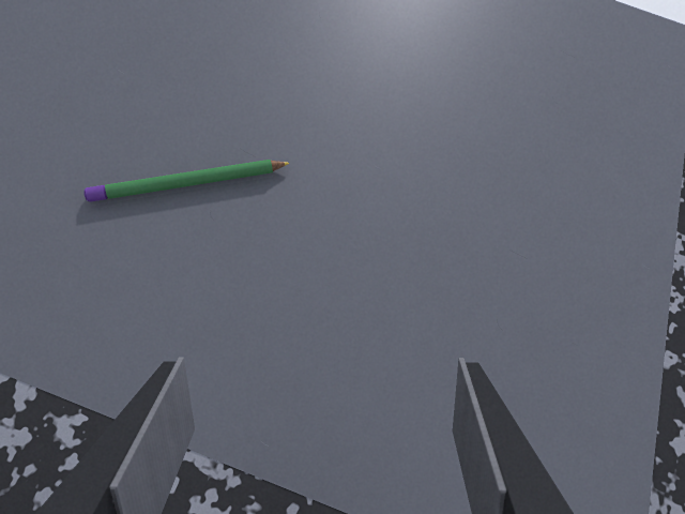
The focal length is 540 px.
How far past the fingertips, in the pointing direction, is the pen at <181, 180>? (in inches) Around 6.6 inches forward.
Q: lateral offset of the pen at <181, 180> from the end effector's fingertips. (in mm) Just about 79 millimetres to the left.
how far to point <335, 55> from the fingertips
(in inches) 10.1 inches away.
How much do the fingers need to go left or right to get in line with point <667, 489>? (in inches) 5.7 inches to the right to line up with point <667, 489>.
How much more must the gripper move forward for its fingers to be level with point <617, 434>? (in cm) 10.7 centimetres more.
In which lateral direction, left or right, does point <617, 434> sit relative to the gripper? Hmm, right.
